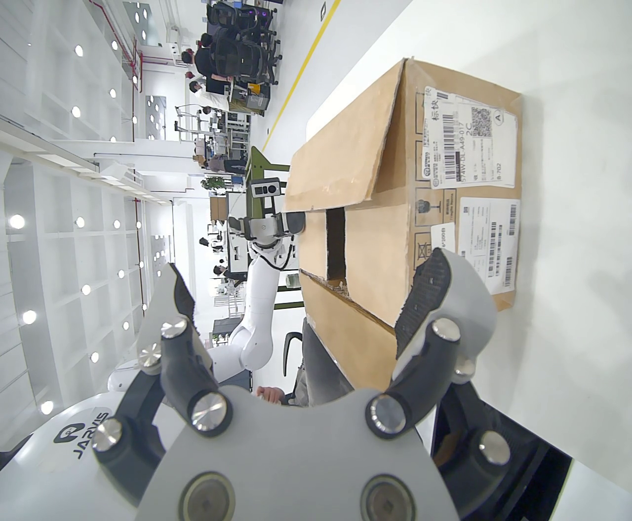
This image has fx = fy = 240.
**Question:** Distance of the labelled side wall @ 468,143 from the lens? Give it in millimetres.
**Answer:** approx. 210 millimetres

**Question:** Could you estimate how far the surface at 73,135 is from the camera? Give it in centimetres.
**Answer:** approx. 455.2 centimetres

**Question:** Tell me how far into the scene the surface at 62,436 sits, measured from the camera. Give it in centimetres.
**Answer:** approx. 25.2 centimetres

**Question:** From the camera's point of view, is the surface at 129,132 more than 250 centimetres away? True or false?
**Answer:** true

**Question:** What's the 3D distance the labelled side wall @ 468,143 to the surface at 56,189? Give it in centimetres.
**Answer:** approx. 680.5 centimetres

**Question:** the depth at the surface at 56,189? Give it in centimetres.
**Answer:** approx. 444.3 centimetres

